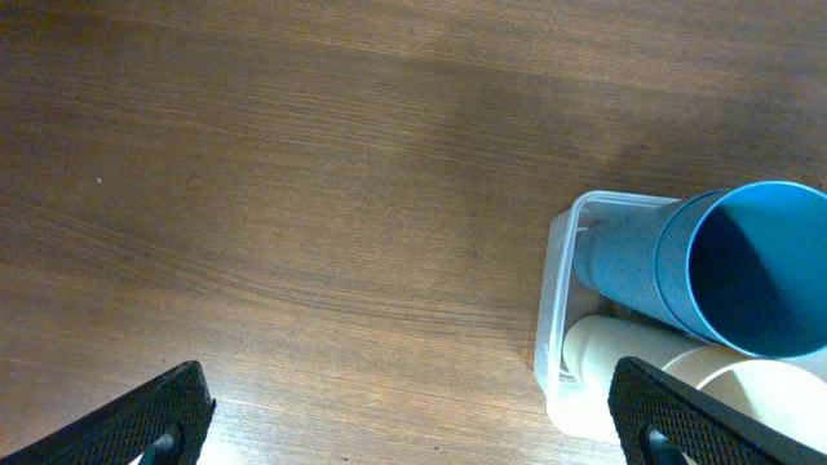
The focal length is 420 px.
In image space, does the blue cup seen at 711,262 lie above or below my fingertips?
above
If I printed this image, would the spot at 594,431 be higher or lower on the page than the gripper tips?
lower
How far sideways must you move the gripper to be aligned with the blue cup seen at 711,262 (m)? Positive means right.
0.213
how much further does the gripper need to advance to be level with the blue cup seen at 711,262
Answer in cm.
18.8
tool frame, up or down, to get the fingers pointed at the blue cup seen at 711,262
down
